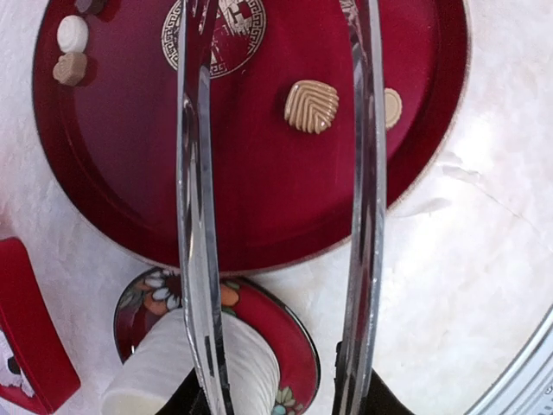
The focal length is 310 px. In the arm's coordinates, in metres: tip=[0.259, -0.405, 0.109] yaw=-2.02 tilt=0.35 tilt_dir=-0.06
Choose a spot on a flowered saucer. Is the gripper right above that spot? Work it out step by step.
Flowered saucer: pixel (152, 294)
Spot straight below the gripper: (301, 266)
Gap right in the image ≈ -0.105 m
Gap up in the image ≈ -0.022 m
Image right, in the arm's axes = (cos(yaw), sin(yaw)) = (cos(-2.02), sin(-2.02)) = (-0.434, -0.901)
Image up, in the arm's axes = (-sin(yaw), cos(yaw)) = (0.901, -0.434)
Move = gap right * image right + gap up * image up = -0.105 * (-0.434, -0.901) + (-0.022) * (0.901, -0.434) = (0.026, 0.104) m
Target = tip + move = (0.259, -0.405) + (0.026, 0.104) = (0.285, -0.301) m
Length of the move = sqrt(0.026^2 + 0.104^2) = 0.107 m
Lined up (within 0.02 m)? 0.107 >= 0.02, so no
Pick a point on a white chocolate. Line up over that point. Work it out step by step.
White chocolate: pixel (72, 30)
Spot straight below the gripper: (301, 266)
Gap right in the image ≈ -0.170 m
Gap up in the image ≈ 0.181 m
Image right, in the arm's axes = (cos(yaw), sin(yaw)) = (cos(-2.02), sin(-2.02)) = (-0.434, -0.901)
Image up, in the arm's axes = (-sin(yaw), cos(yaw)) = (0.901, -0.434)
Move = gap right * image right + gap up * image up = -0.170 * (-0.434, -0.901) + 0.181 * (0.901, -0.434) = (0.237, 0.075) m
Target = tip + move = (0.259, -0.405) + (0.237, 0.075) = (0.496, -0.330) m
Length of the move = sqrt(0.237^2 + 0.075^2) = 0.249 m
Already lined up (within 0.02 m)? 0.249 >= 0.02, so no
